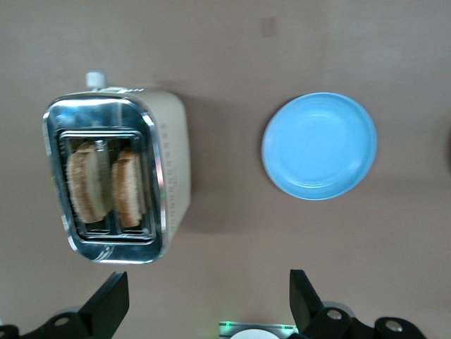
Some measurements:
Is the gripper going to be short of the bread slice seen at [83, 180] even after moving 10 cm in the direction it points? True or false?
true
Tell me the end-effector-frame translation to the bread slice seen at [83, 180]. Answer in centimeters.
Measured from the fingertips in the end effector's frame, the bread slice seen at [83, 180] lies 16.1 cm to the left, 3.9 cm up and 16.2 cm forward.
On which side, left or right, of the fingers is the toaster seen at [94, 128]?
To grasp the toaster seen at [94, 128], the jaws have to slide left.
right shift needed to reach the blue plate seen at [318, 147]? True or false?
true
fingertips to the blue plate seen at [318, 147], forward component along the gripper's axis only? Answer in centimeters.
For the fingertips to be even with the blue plate seen at [318, 147], the arm must advance 35.1 cm.
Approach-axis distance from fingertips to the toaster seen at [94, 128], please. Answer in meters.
The forward distance from the fingertips along the tool axis to the toaster seen at [94, 128] is 0.187 m.
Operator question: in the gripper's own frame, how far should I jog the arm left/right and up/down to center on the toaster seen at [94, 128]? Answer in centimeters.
To center the toaster seen at [94, 128] on the tool axis, the gripper moves 15.7 cm to the left and 10.1 cm up.
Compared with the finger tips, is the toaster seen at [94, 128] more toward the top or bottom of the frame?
The toaster seen at [94, 128] is closer to the top edge than the finger tips.
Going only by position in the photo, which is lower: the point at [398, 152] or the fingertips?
The fingertips are lower in the photo.
